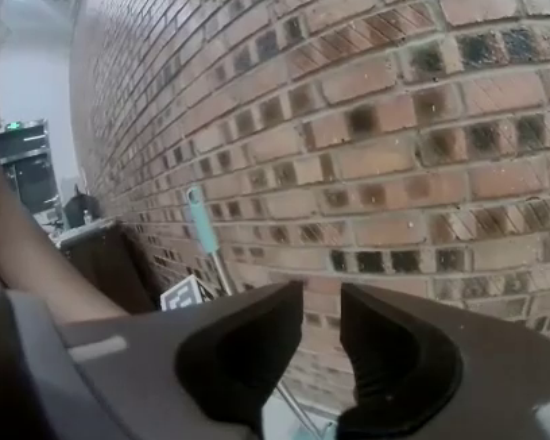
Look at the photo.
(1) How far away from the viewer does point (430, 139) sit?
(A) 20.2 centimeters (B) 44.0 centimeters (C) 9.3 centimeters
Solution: A
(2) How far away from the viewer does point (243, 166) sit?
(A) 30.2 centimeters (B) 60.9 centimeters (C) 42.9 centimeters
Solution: C
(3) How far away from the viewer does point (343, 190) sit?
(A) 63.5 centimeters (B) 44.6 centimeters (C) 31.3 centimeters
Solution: C
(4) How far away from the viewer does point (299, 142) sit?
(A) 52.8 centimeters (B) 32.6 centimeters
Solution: B
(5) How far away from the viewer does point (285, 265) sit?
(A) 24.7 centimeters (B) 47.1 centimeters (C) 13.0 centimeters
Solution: B
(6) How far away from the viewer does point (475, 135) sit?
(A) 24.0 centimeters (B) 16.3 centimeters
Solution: B
